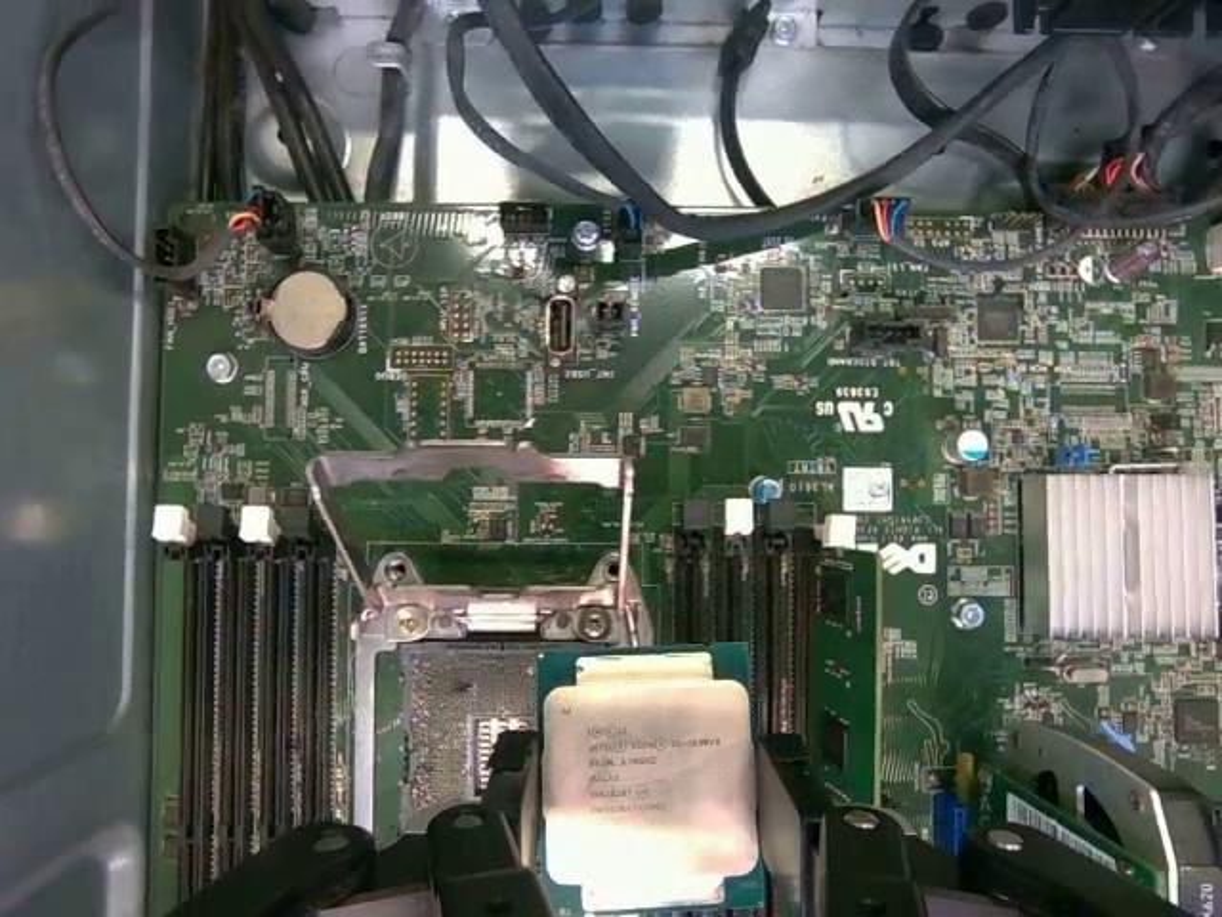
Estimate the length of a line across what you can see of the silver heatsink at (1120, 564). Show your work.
Actual size ~ 4.1 cm
Edge pixels: (1119, 474), (1122, 638)
Size in pixels = sqrt((1122 - 1119)**2 + (638 - 474)**2) = 164 px
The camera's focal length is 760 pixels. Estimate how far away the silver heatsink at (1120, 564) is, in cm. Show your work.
Depth = focal length * actual size / size in pixels = 760 * 4.1 / 164 = 19.0 cm
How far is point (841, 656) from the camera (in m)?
0.18
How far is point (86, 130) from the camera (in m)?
0.17
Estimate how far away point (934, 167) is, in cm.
21.4
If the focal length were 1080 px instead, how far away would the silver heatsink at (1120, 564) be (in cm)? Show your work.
Depth = focal length * actual size / size in pixels = 1080 * 4.1 / 164 = 27.0 cm
